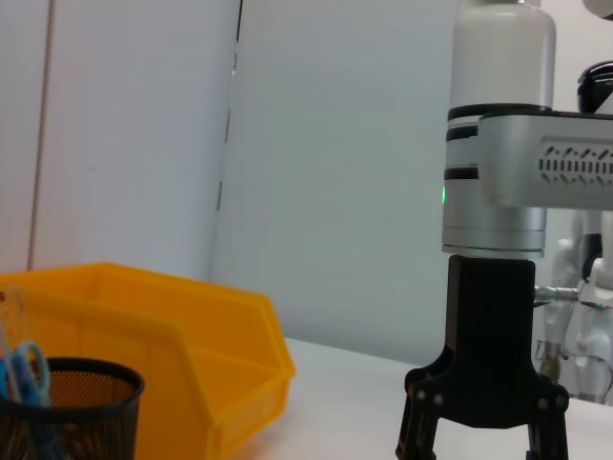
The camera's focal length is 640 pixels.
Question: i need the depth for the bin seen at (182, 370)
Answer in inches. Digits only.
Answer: 17.2

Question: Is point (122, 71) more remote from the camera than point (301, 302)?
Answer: no

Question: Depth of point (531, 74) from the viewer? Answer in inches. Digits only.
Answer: 13.1

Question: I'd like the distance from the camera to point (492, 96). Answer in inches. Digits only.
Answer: 13.1

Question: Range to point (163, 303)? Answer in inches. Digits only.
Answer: 23.3

